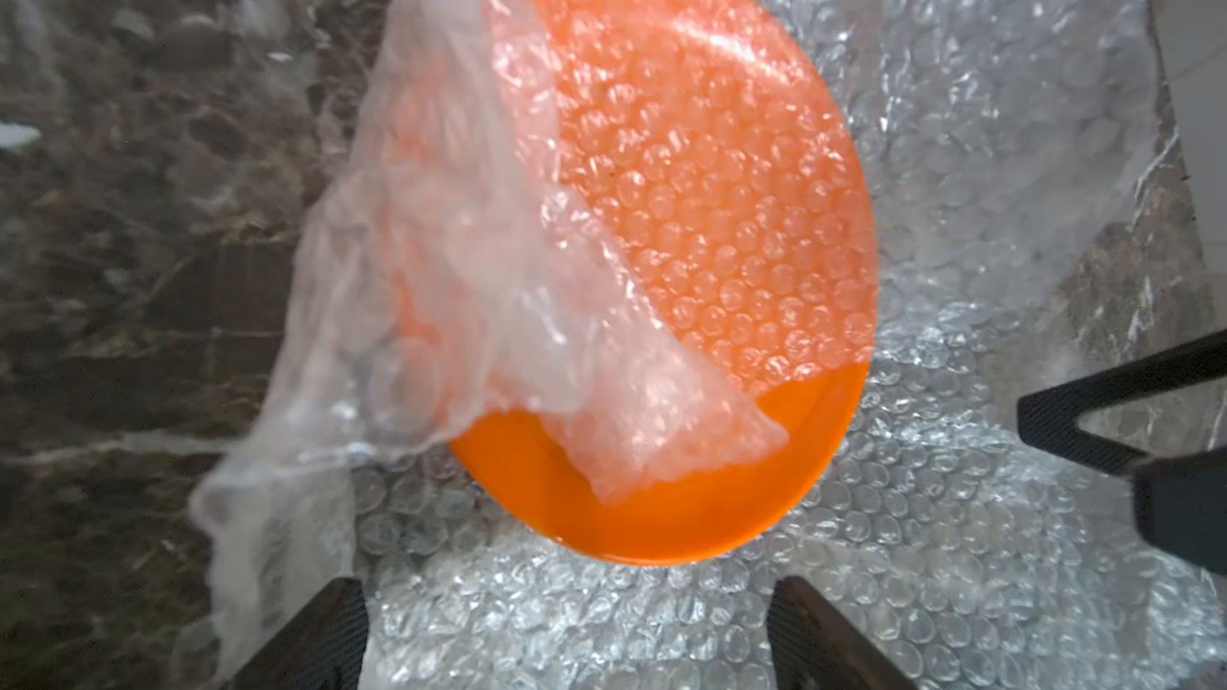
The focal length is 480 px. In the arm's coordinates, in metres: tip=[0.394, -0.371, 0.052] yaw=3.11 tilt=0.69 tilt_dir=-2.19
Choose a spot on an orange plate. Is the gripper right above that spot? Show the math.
Orange plate: pixel (712, 162)
Where the gripper would land: (511, 549)
Gap right in the picture: about 0.053 m
Gap up in the picture: about 0.099 m
Picture right, in the arm's axes = (cos(yaw), sin(yaw)) = (cos(3.11), sin(3.11)) = (-1.000, 0.032)
Picture up, in the arm's axes = (-sin(yaw), cos(yaw)) = (-0.032, -1.000)
Move = gap right * picture right + gap up * picture up = 0.053 * (-1.000, 0.032) + 0.099 * (-0.032, -1.000) = (-0.056, -0.097) m
New position = tip + move = (0.394, -0.371) + (-0.056, -0.097) = (0.338, -0.468) m
Distance to move = sqrt((-0.056)^2 + (-0.097)^2) = 0.112 m
Lined up (within 0.02 m)? 0.112 >= 0.02, so no
